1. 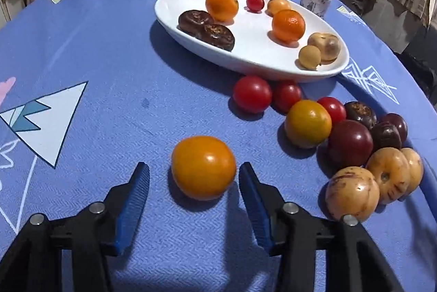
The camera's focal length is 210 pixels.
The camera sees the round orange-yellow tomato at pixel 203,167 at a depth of 9.6 cm.
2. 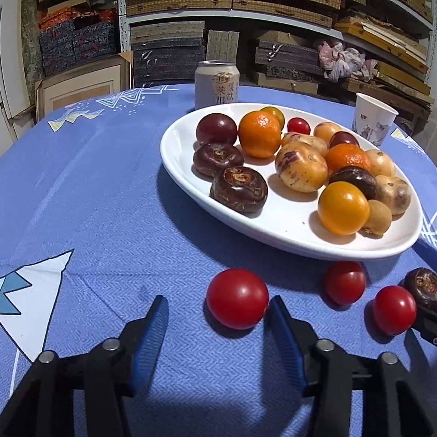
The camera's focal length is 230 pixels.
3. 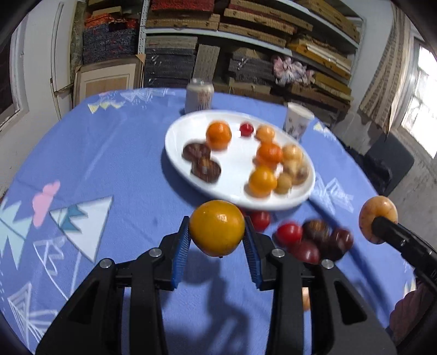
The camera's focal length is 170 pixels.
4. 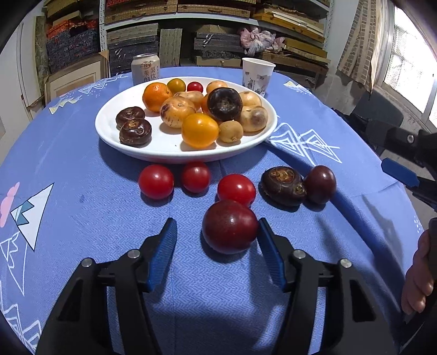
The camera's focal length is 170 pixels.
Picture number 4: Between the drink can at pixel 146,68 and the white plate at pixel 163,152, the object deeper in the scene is the drink can.
